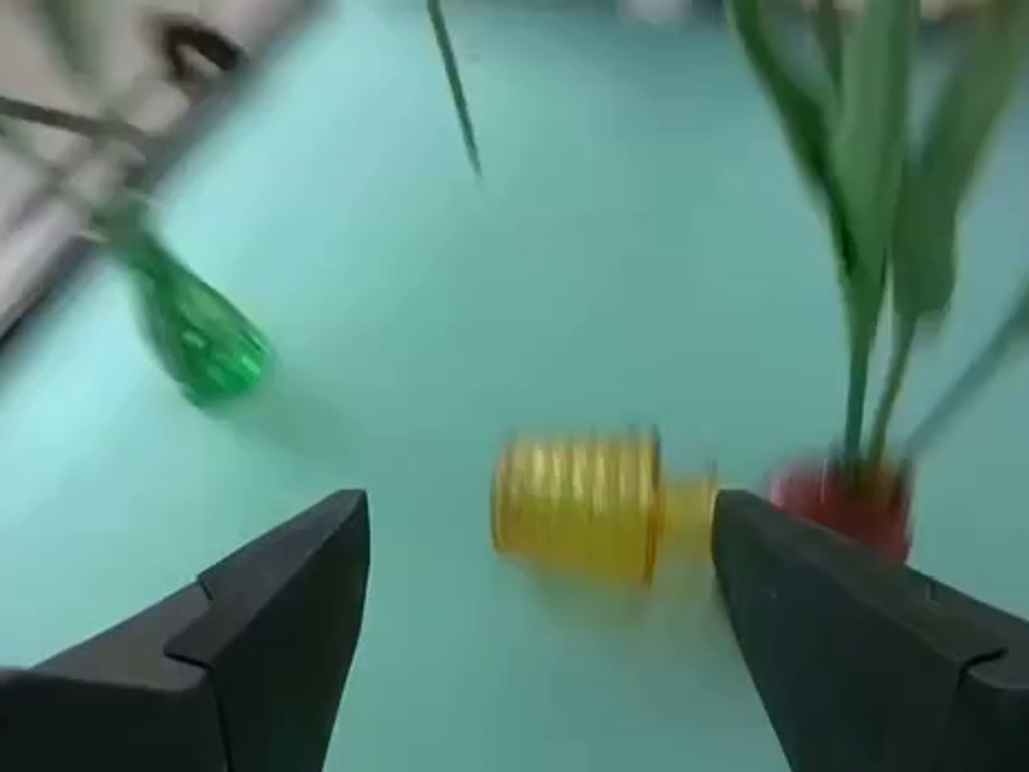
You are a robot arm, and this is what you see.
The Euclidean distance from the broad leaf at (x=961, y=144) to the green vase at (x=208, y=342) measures 37 cm.
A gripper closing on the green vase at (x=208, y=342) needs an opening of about 5 cm.
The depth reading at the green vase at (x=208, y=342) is 42 cm.
